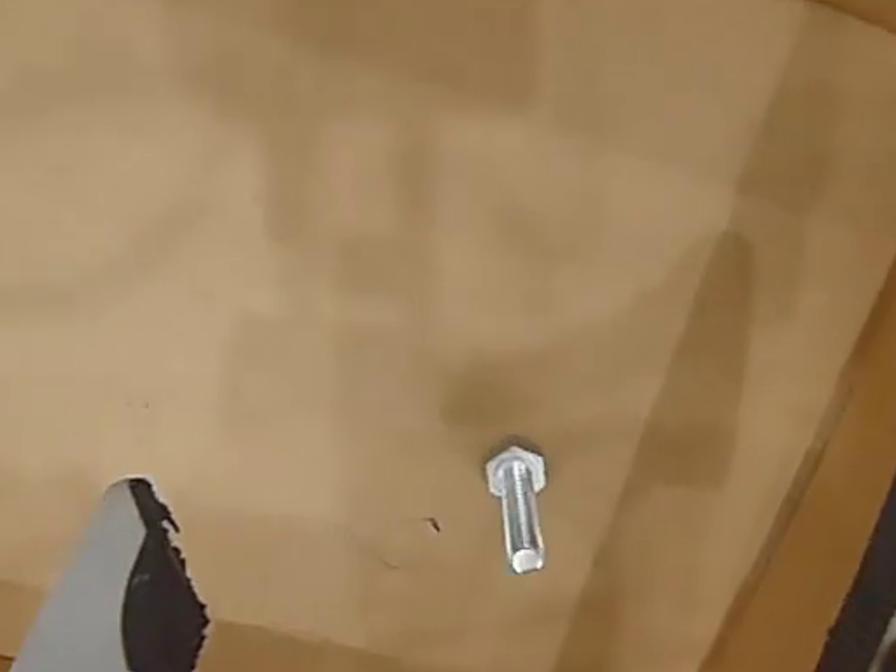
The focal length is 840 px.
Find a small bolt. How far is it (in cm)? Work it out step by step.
Position in the image: (515, 504)
Edge pixels: (508, 443), (540, 569)
Span in the image = sqrt((540 - 508)^2 + (569 - 443)^2) = 130 px
True span: about 3.1 cm
Distance from the camera = focal length * true span / span in the image = 840 * 3.1 / 130 = 20.0 cm
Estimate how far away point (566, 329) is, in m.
0.187
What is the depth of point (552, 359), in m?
0.190
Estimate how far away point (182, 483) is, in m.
0.200
